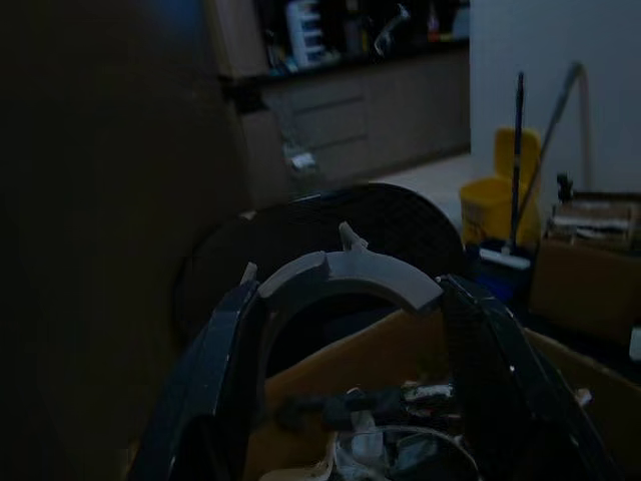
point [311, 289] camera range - 11 centimetres
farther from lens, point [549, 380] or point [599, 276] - point [599, 276]
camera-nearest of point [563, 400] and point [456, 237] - point [563, 400]
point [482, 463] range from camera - 8 centimetres
